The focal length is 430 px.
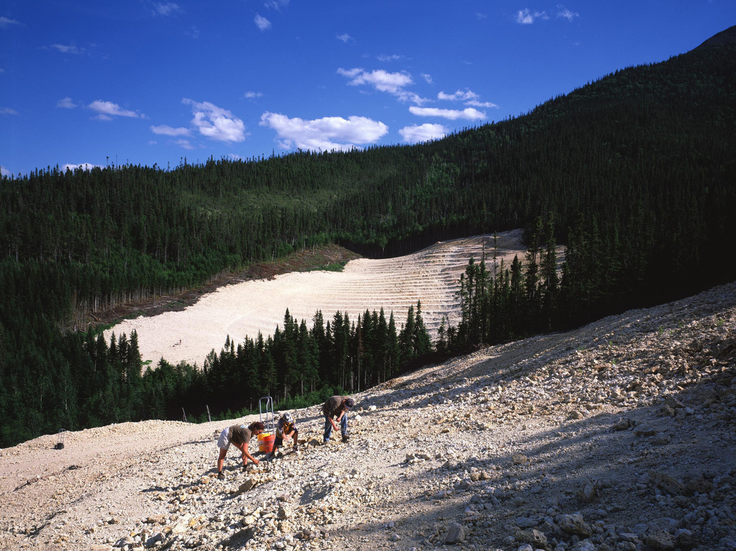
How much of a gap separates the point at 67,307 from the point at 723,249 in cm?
8938

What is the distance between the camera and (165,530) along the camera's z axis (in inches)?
344

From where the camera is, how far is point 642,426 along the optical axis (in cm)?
816

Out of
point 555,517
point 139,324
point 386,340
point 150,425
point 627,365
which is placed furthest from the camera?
point 139,324

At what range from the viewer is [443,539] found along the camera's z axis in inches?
234

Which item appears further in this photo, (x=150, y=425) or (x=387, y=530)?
(x=150, y=425)

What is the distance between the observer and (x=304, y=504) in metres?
8.38

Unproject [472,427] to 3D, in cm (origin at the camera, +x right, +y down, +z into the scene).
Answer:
(283, 411, 1159)

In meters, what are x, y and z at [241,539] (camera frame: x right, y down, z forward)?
(-2.25, 4.71, 7.62)

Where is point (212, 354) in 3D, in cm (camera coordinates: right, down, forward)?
(-2034, 1041, 5612)

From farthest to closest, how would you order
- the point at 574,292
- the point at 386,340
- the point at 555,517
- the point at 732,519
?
the point at 386,340 > the point at 574,292 > the point at 555,517 > the point at 732,519

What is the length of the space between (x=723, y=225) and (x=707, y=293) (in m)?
21.1

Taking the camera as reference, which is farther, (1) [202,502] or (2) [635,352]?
(2) [635,352]

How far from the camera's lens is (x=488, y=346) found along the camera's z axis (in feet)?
98.5

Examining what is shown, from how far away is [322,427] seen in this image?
1546 cm

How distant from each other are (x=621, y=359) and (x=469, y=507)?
9.68 m

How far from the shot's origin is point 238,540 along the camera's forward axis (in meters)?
7.65

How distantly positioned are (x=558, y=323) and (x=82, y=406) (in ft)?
169

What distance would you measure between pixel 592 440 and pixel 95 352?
63.8 metres

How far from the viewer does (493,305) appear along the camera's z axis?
165ft

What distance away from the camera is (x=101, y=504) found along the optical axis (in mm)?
11305

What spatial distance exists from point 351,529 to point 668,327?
14255mm

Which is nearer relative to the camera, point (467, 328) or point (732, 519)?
point (732, 519)
